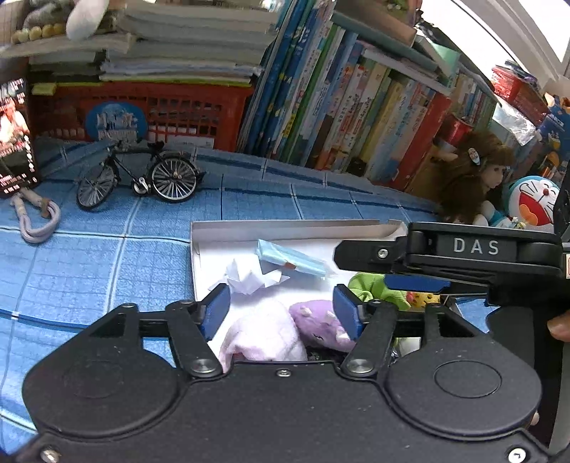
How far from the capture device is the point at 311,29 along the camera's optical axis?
0.29m

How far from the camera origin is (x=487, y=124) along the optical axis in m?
0.50

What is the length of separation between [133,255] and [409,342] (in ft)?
0.97

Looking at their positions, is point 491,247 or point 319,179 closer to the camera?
point 491,247

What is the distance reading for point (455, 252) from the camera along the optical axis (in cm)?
9.7

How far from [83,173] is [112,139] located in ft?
0.22

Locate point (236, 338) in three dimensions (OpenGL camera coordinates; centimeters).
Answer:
(-3.2, -7.7, -16.6)

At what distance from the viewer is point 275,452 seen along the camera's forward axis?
0.114 feet

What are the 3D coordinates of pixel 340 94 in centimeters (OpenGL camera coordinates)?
(9.3, 21.5, -39.7)

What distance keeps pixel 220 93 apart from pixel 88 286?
0.28 meters

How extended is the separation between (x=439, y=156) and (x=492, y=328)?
0.45 meters

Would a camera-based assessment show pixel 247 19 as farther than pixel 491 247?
Yes

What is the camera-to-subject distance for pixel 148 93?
291 mm

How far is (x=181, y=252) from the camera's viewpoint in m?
0.26

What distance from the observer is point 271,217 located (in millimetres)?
356

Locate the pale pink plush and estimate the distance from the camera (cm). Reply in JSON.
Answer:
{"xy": [263, 335], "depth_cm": 17.2}

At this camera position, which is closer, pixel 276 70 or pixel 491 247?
pixel 491 247

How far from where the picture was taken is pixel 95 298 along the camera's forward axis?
19.4cm
